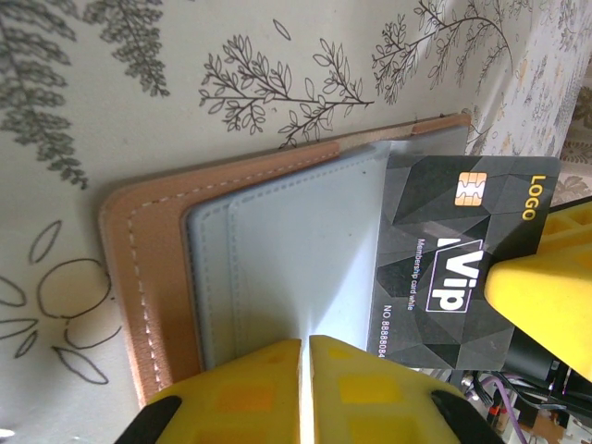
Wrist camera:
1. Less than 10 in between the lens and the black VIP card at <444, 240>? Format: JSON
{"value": true}
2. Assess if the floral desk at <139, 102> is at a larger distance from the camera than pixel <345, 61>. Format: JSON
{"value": false}
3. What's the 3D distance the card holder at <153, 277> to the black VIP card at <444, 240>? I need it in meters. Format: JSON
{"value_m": 0.092}
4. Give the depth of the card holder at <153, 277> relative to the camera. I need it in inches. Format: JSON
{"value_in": 2.5}
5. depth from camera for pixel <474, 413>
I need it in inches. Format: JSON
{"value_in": 2.2}
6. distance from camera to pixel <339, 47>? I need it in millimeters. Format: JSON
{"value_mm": 89}
